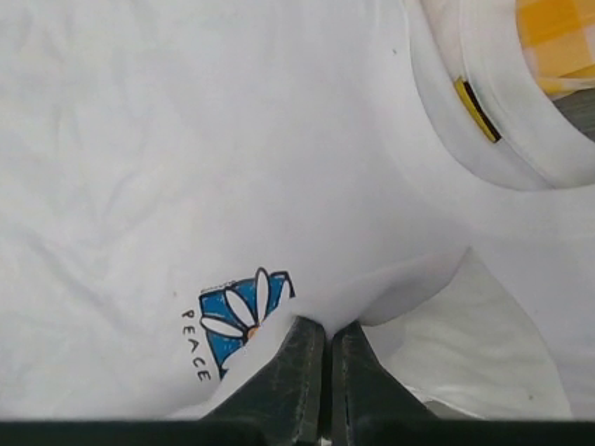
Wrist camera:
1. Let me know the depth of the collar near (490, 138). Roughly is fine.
12 inches.
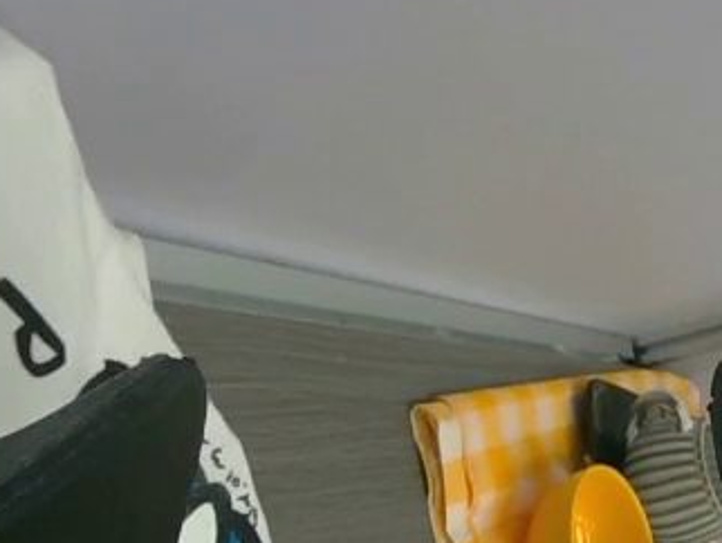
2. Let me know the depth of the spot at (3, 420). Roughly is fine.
9 inches.
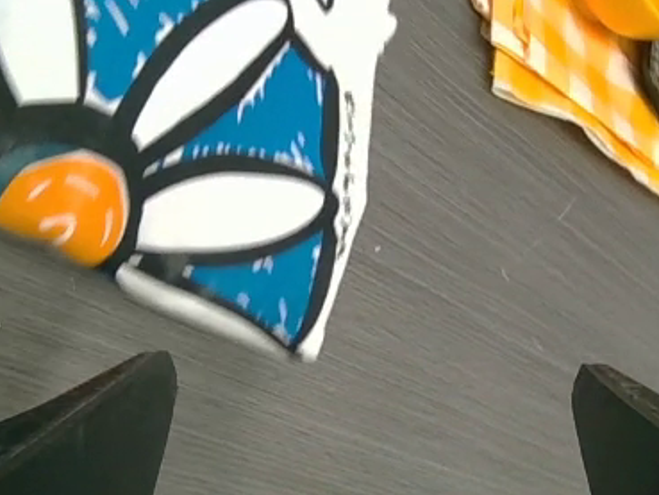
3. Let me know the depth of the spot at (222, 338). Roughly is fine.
11 inches.
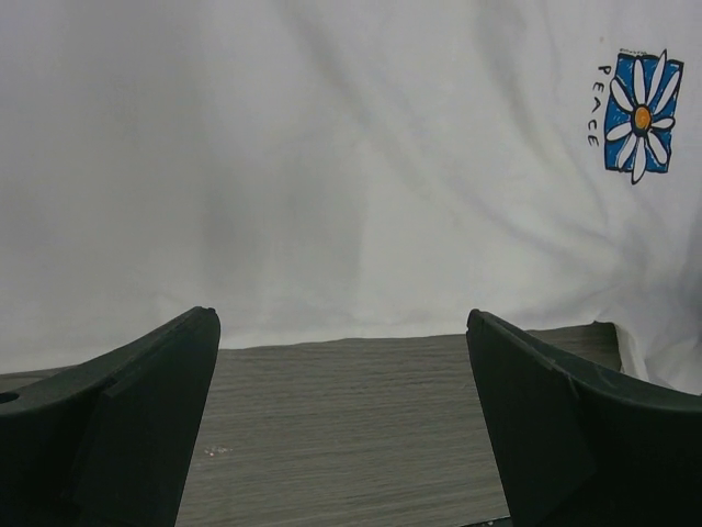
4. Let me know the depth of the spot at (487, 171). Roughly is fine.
10 inches.
